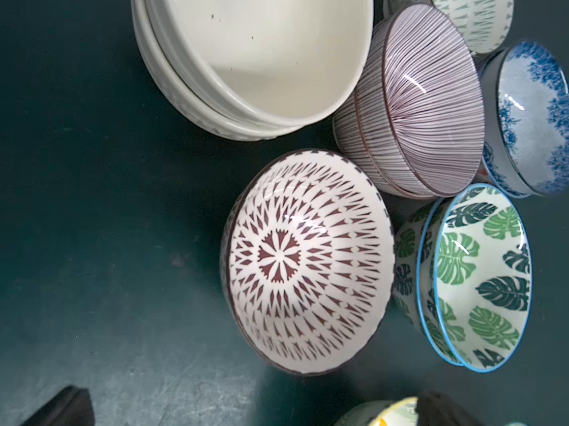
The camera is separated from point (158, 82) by 15.2 cm.
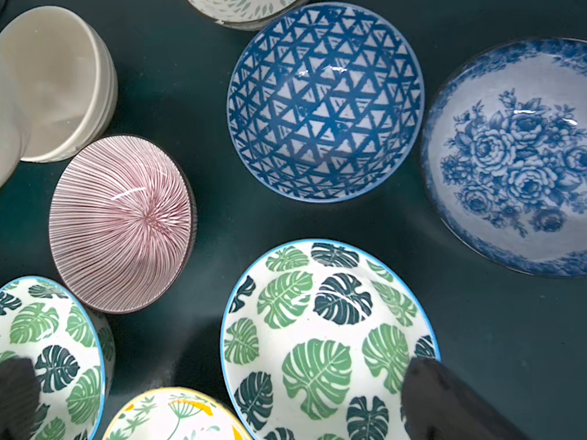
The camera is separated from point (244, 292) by 25.5 cm.
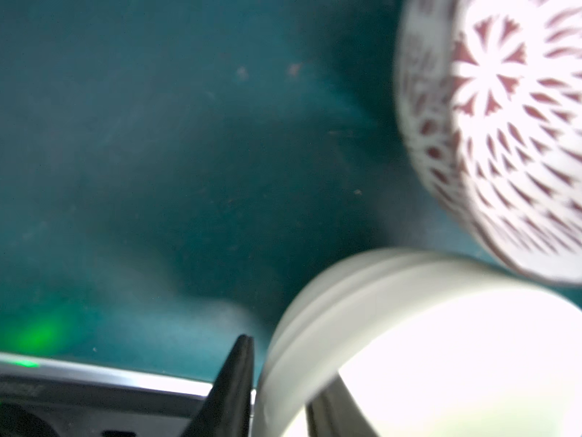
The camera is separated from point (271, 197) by 9.8 cm.
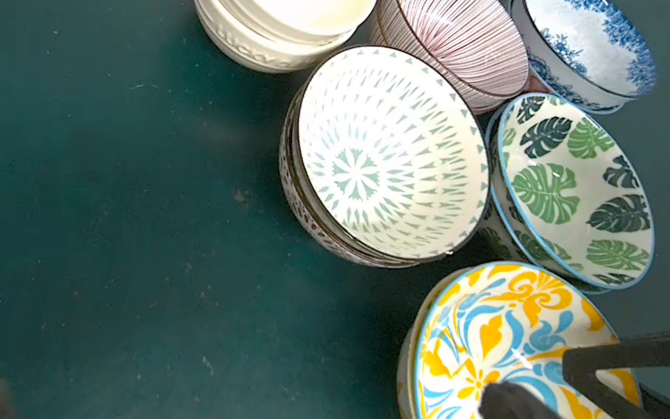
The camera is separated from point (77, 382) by 23.2 cm.
